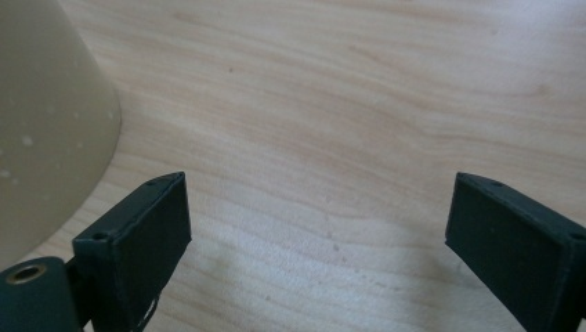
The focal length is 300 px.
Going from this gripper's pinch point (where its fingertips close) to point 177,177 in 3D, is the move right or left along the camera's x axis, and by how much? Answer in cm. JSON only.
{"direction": "left", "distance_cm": 4.3}

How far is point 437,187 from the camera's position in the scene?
0.121 metres

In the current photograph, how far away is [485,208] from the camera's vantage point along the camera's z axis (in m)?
0.078

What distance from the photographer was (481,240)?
80 mm

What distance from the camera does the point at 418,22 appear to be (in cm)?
17.5

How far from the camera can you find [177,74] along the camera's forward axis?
6.46 inches

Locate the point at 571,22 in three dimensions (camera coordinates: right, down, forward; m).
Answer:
(0.158, -0.081, 0.169)

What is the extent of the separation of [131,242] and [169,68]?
5.09 inches

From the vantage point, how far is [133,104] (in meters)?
0.154

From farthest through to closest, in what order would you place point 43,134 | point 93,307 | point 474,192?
1. point 43,134
2. point 474,192
3. point 93,307

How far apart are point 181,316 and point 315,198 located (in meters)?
0.064

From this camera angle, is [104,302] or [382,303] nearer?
[104,302]

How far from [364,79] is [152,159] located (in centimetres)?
11.0

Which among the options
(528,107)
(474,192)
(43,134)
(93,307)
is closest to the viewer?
(93,307)

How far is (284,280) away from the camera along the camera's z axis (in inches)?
4.20

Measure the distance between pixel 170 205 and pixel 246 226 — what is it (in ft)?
0.133

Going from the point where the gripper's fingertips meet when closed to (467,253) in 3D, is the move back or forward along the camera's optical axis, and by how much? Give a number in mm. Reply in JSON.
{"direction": "back", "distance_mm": 28}

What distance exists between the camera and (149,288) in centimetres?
7.1

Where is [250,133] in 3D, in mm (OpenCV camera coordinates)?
(-19, -16, 140)

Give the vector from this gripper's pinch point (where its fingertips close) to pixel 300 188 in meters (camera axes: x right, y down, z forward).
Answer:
(-0.005, 0.001, 0.012)

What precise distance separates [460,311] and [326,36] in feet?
0.484

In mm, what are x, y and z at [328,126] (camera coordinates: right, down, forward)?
(17, -19, 139)

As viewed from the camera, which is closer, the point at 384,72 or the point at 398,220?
the point at 398,220

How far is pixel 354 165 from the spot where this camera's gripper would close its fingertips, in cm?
2.5

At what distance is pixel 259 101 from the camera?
5.88 inches

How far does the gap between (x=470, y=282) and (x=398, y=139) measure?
0.205ft

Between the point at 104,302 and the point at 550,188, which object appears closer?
the point at 104,302
